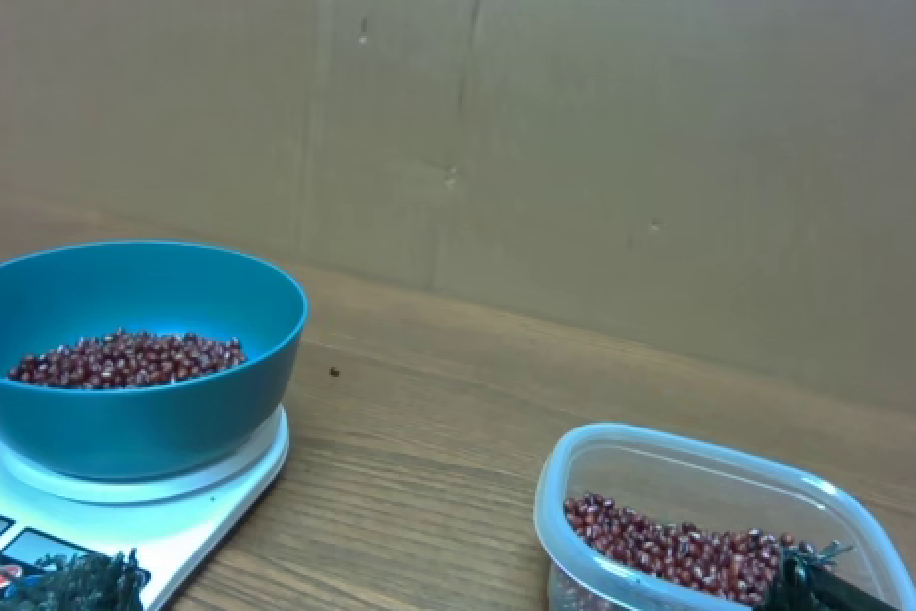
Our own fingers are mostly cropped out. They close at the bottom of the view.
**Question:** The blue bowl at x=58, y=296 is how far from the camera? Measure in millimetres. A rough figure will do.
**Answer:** 359 mm

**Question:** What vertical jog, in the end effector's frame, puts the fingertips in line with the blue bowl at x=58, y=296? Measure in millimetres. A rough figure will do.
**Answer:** 49 mm down

